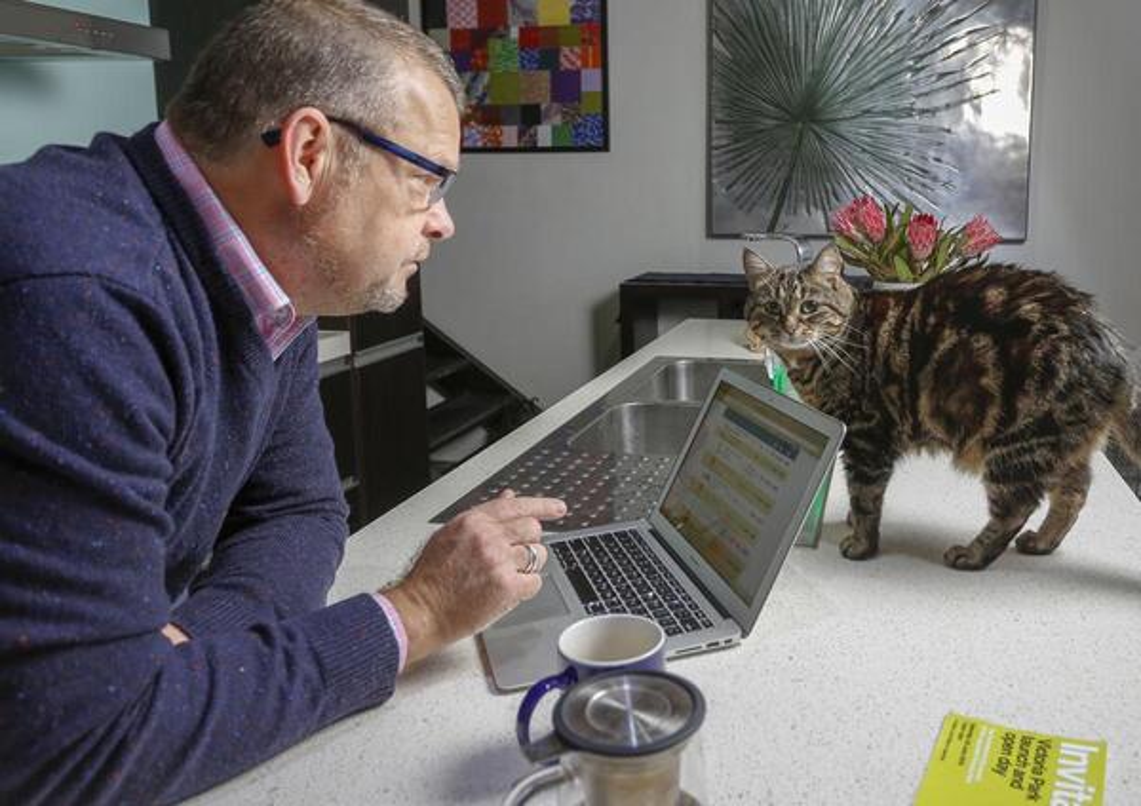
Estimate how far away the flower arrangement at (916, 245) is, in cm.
222.1
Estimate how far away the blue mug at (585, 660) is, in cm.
85.5
